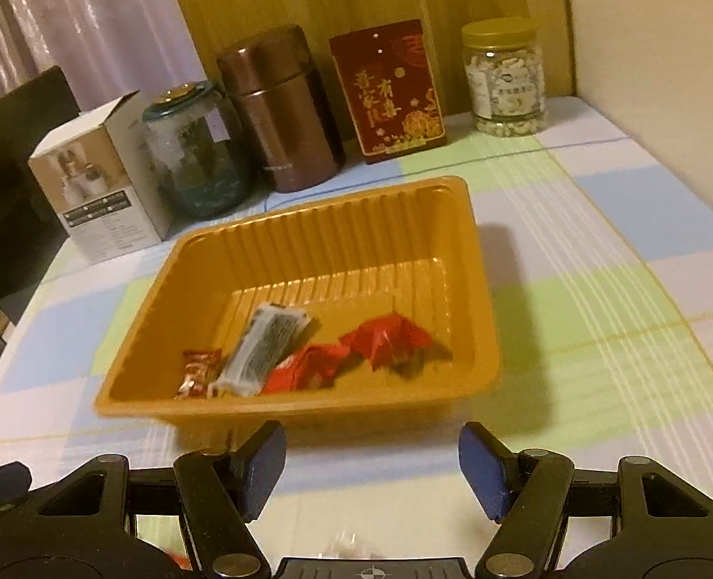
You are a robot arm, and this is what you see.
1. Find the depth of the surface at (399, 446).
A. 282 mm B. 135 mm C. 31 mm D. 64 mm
A
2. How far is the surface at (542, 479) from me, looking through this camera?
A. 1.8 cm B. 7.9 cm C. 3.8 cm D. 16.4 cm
B
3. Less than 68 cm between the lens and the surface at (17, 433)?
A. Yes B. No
A
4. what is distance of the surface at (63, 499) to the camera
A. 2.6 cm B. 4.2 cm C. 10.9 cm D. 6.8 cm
D
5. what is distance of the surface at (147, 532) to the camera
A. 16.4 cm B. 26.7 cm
B
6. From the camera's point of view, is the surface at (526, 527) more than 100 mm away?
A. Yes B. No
B
